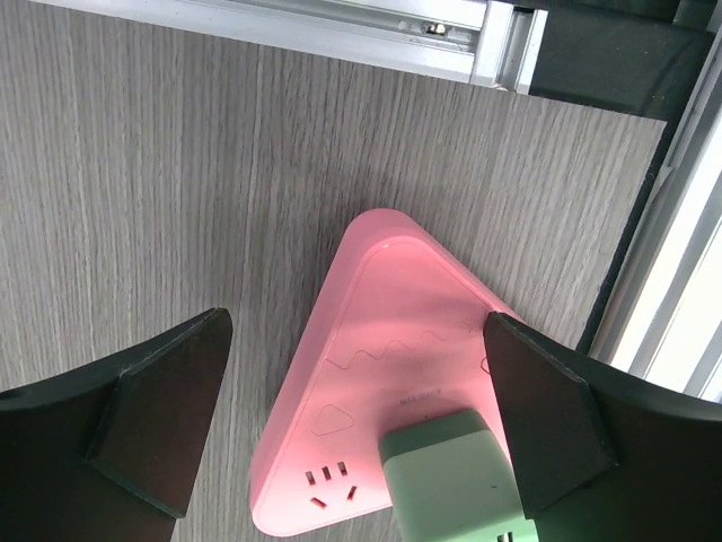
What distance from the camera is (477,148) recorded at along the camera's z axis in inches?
6.77

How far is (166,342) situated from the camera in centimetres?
10.9

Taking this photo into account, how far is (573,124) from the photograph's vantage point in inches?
6.60

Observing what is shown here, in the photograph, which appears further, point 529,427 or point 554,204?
point 554,204

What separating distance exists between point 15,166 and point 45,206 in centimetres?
1.8

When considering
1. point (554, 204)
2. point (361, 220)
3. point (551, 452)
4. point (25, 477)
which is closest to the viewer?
point (25, 477)

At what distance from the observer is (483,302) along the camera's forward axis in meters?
0.145

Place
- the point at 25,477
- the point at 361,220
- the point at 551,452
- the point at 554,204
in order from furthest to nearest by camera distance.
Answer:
1. the point at 554,204
2. the point at 361,220
3. the point at 551,452
4. the point at 25,477

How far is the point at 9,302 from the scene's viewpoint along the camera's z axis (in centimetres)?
20.1

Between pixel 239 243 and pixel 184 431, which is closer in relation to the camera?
pixel 184 431

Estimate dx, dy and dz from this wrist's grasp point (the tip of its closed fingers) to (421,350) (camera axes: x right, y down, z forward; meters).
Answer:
(0.023, 0.009, 0.001)

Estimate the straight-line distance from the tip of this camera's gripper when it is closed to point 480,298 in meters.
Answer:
0.042

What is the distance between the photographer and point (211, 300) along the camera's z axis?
0.649 feet

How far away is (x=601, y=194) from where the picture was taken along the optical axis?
0.177 metres

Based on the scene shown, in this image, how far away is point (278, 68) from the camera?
163 mm

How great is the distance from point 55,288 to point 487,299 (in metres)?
0.187

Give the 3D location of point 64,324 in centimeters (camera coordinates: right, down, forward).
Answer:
(-13.9, 2.5, 20.4)

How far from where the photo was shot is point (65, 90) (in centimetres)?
16.8

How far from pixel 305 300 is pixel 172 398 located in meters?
0.094

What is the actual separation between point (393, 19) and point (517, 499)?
17.3cm

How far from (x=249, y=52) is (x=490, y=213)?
0.365 feet

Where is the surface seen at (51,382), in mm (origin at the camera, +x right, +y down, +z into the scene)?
(-60, 22, 85)

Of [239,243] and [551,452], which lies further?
[239,243]

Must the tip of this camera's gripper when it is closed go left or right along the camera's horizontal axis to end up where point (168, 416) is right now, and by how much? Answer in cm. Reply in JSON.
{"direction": "left", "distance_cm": 4.3}

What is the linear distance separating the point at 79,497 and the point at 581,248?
0.186 metres

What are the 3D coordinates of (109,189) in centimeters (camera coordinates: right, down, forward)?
(-10.4, -3.4, 18.1)

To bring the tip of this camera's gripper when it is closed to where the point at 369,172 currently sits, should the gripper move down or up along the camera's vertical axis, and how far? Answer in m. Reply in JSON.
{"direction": "up", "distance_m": 0.057}
